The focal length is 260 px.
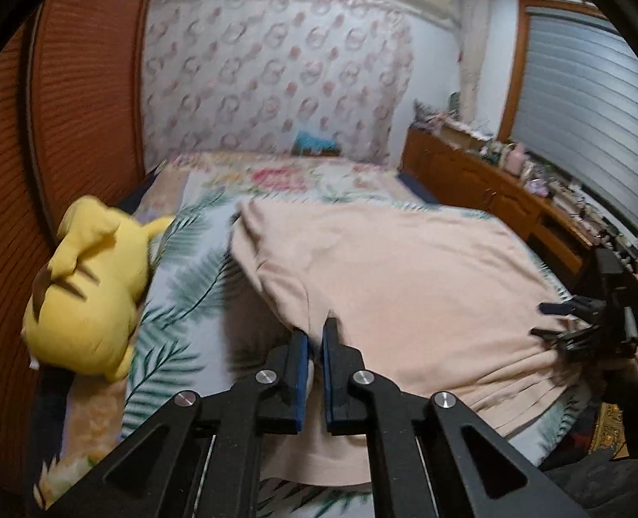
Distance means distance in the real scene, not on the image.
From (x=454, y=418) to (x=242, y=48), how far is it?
7.020 feet

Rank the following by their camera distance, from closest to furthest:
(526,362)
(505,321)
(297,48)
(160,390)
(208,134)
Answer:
1. (160,390)
2. (526,362)
3. (505,321)
4. (297,48)
5. (208,134)

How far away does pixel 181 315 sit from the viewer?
206 mm

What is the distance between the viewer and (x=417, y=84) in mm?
1800

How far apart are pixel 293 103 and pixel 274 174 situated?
0.968 metres

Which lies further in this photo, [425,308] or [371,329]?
[425,308]

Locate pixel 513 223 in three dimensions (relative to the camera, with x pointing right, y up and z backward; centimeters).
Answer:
(110.5, 20.3, -119.0)

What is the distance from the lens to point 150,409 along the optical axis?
0.134 metres

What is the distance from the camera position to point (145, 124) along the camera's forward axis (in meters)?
1.531

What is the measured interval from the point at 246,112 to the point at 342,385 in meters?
2.080

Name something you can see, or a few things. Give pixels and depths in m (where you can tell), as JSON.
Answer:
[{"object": "leaf-print bedspread", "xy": [186, 282], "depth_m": 0.238}, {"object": "peach-coloured garment", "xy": [408, 282], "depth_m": 0.270}, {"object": "yellow plush toy", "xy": [88, 291]}, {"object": "wooden slatted wardrobe", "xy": [67, 103]}]

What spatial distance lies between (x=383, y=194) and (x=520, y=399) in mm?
1122

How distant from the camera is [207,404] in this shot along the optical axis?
67 mm

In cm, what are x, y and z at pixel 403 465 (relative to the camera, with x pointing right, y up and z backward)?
(1.9, -4.7, -4.4)

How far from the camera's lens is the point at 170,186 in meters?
0.896

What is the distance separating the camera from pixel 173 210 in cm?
75.3

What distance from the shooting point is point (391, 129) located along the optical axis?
2.037m

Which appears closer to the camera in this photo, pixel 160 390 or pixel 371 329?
pixel 160 390
